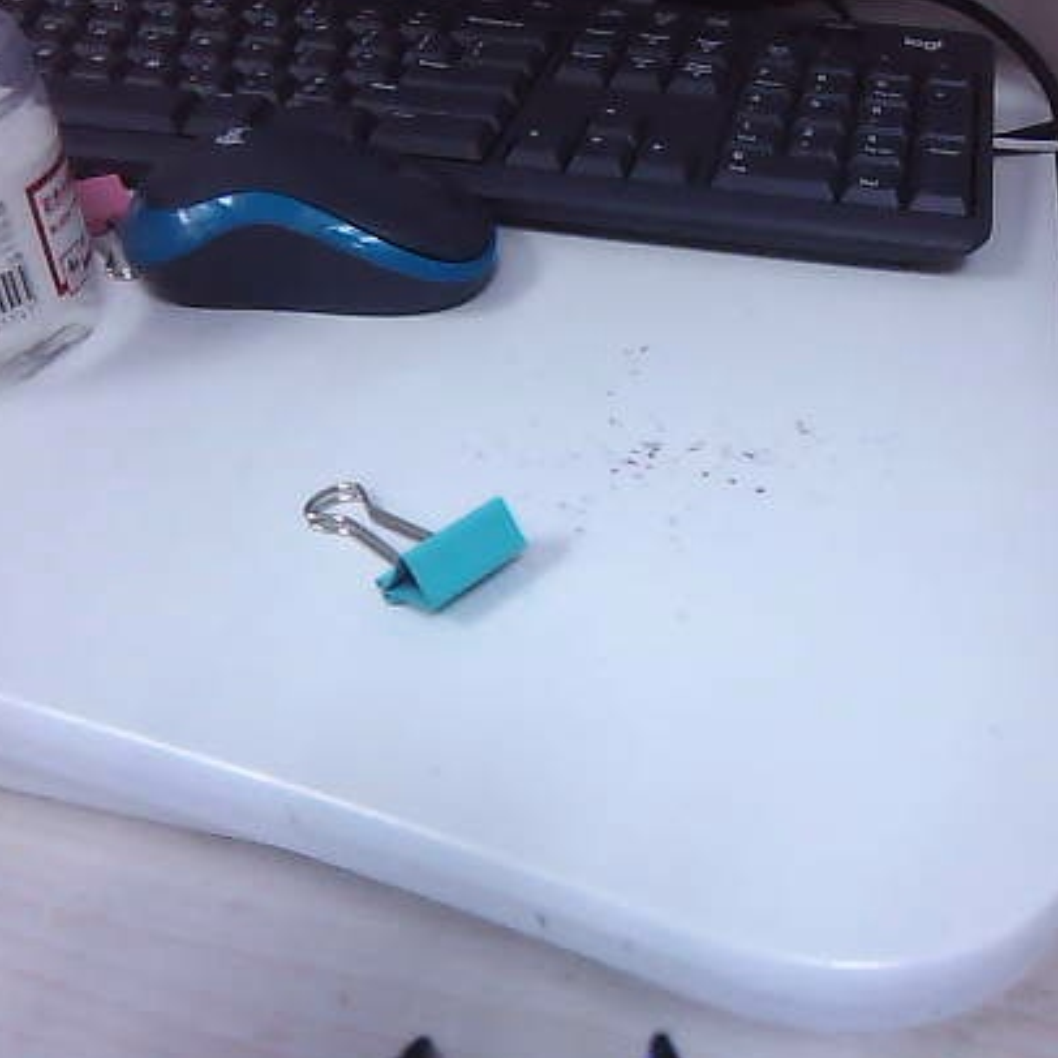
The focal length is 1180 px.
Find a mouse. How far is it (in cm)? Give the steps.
Location: (269, 222)
Edges: (127, 214), (494, 232)
Apparent size = sqrt((494 - 127)^2 + (232 - 214)^2) = 367 px
True size ≈ 9.4 cm
Distance = focal length * true size / apparent size = 1180 * 9.4 / 367 = 30.2 cm
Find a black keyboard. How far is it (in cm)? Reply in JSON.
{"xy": [757, 131], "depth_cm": 37.0}
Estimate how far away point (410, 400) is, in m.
0.290
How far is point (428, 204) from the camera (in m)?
0.315
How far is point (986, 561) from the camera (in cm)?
25.1
